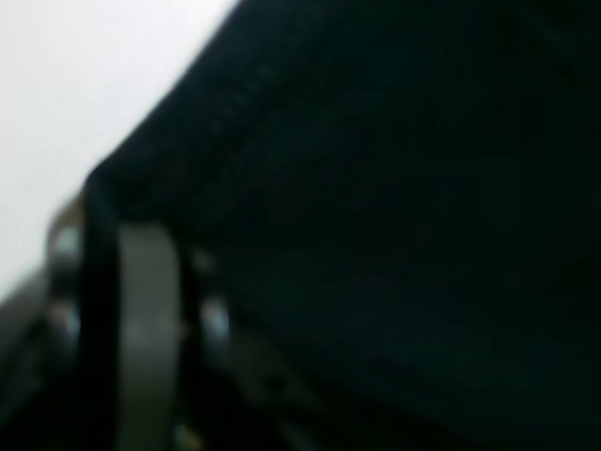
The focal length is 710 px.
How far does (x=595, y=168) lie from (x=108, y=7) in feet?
0.312

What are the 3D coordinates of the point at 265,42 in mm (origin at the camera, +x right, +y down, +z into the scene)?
(-7, -31, 129)

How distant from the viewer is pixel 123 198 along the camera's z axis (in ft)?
0.401

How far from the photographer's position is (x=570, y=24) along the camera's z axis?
148 millimetres

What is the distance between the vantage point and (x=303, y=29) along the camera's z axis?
0.131 metres

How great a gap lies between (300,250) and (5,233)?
53mm

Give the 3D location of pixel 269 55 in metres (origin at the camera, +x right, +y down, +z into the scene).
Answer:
(-0.006, -0.029, 0.129)

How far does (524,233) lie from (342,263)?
36 millimetres

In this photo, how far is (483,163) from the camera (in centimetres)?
14.6

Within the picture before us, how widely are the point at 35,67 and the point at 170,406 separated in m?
0.064

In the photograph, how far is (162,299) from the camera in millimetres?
98

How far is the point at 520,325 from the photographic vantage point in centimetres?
15.1

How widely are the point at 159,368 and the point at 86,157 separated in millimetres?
45

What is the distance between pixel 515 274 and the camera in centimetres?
15.0

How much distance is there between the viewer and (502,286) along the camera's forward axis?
0.491ft

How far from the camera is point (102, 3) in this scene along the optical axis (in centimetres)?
12.4

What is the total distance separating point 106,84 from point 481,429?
0.096m

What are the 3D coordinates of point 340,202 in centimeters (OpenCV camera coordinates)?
(0.6, -0.4, 13.7)
